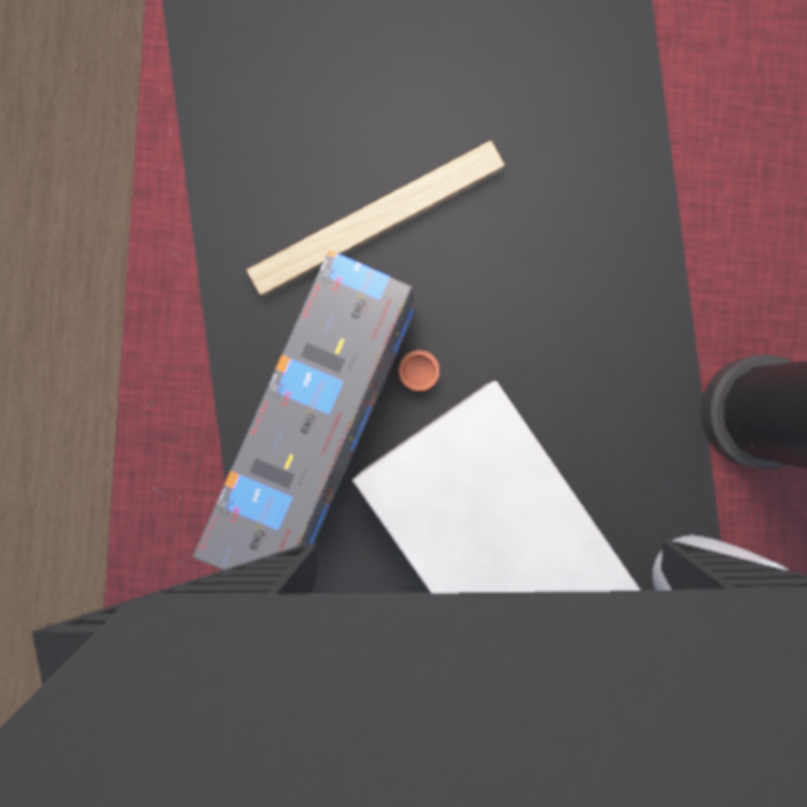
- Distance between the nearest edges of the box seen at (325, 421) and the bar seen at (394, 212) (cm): 2 centimetres
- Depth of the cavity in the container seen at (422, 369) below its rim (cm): 1 centimetre
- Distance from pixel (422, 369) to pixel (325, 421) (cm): 11 centimetres
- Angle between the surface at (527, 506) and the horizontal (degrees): 0 degrees
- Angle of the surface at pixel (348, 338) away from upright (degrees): 90 degrees
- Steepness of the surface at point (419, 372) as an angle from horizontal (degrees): 0 degrees
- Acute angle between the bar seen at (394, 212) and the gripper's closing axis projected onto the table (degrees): 29 degrees
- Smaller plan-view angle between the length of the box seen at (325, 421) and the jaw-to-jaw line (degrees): 66 degrees
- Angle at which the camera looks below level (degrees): 87 degrees
